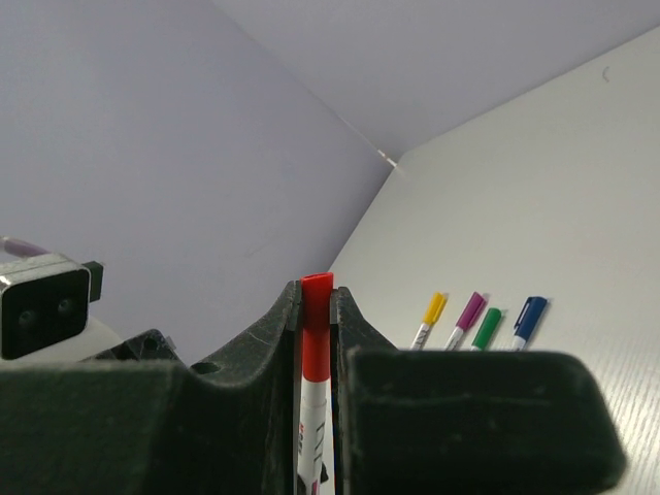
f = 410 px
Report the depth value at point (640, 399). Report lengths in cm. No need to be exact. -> Roughly 24 centimetres.
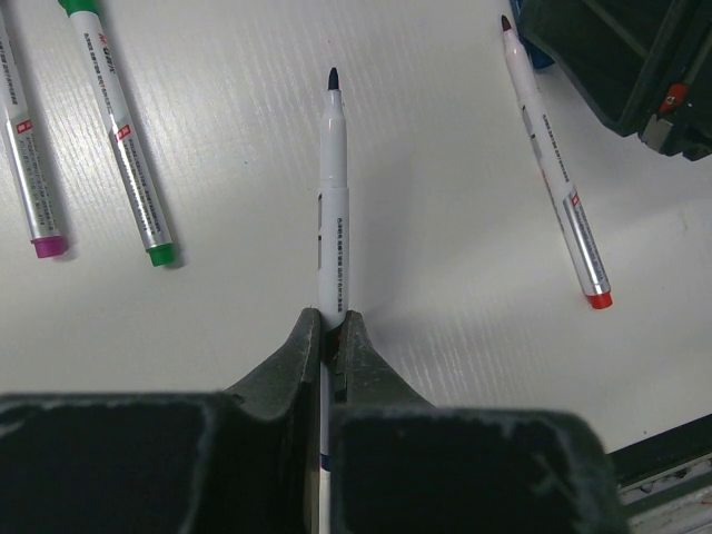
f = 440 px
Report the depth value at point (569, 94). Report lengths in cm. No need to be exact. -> Roughly 19 centimetres.
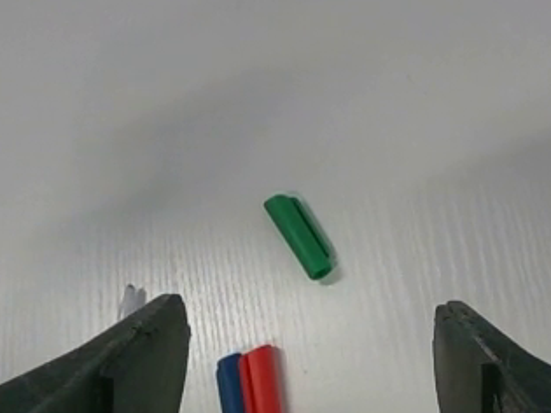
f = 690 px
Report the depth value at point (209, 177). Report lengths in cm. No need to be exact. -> Roughly 33 centimetres.
